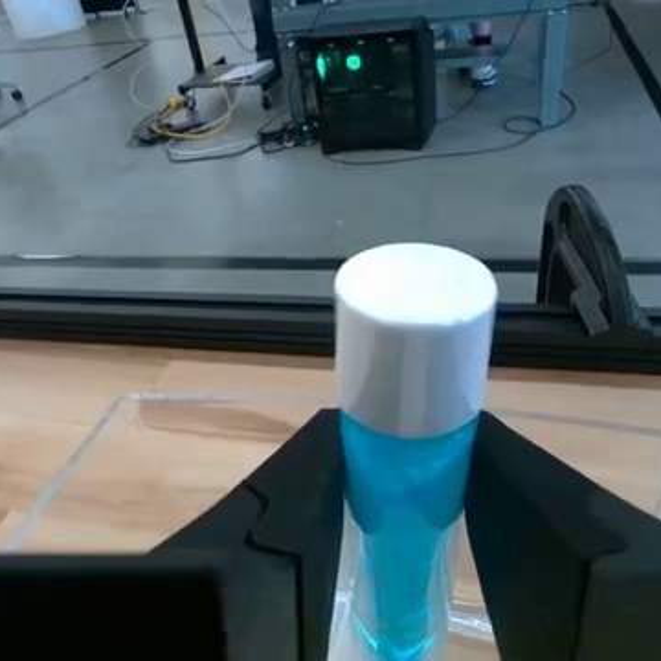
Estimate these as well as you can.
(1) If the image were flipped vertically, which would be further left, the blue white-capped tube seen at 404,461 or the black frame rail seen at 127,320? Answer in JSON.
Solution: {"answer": "the black frame rail"}
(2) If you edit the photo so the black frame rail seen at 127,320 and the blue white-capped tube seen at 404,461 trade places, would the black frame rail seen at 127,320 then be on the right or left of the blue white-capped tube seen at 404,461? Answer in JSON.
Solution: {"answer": "right"}
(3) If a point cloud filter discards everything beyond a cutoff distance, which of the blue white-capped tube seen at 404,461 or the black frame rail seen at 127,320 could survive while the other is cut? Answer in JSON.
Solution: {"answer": "the blue white-capped tube"}
